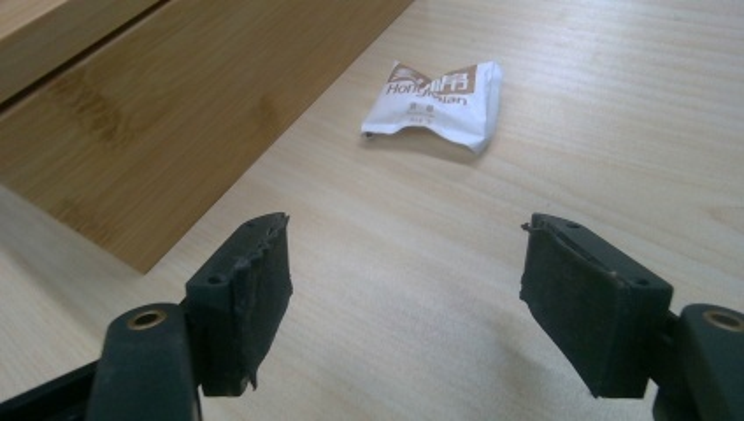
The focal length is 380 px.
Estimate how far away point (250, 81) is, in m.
0.16
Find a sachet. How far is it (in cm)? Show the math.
Pixel: (436, 102)
Edges: (381, 91), (497, 108)
Size in pixels = sqrt((497 - 381)^2 + (108 - 91)^2) = 117 px
True size: about 5.2 cm
Distance from the camera = focal length * true size / size in pixels = 380 * 5.2 / 117 = 16.9 cm
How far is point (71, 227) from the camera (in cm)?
12.3
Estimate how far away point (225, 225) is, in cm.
16.2
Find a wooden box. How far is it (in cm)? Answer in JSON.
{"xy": [158, 113], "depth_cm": 13.1}
